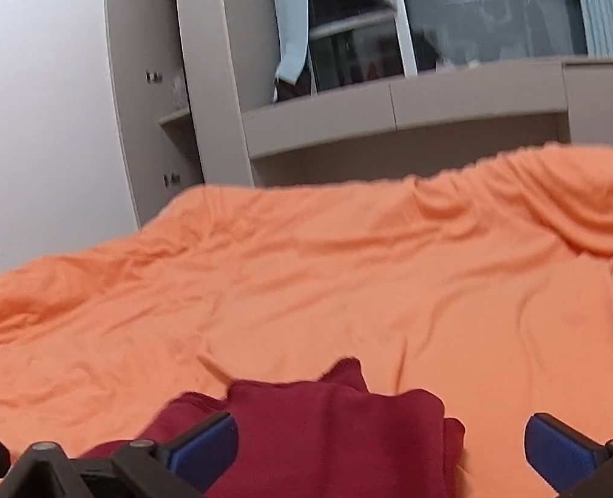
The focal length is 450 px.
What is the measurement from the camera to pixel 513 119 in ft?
5.167

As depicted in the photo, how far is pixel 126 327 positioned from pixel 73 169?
1397 millimetres

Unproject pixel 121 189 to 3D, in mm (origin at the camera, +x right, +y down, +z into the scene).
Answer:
(-889, -300, 2014)

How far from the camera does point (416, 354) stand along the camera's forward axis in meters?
0.420

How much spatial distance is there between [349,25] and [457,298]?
219.2 cm

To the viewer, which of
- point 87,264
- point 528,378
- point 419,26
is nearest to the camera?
point 528,378

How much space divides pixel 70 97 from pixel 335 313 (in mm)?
1808

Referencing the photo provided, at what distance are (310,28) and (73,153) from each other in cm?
139.2

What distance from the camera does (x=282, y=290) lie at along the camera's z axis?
28.06 inches

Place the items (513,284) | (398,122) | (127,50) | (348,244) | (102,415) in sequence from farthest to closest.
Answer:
(127,50), (398,122), (348,244), (513,284), (102,415)

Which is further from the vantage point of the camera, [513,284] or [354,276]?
[354,276]

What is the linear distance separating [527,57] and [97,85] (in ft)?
7.228

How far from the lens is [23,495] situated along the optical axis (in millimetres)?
66

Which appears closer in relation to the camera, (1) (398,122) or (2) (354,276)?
(2) (354,276)

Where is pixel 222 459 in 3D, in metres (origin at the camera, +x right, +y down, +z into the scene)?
(-0.025, 0.058, 0.115)

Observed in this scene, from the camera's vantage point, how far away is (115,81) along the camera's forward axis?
6.447ft

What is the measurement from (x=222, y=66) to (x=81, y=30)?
745 millimetres

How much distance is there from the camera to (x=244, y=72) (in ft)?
6.589

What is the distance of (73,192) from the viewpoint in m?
1.778

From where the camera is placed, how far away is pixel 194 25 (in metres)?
1.956

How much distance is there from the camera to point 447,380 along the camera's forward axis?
1.202ft

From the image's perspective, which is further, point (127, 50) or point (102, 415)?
point (127, 50)

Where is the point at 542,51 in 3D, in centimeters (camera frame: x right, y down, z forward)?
(123.1, -114.3, 206.1)
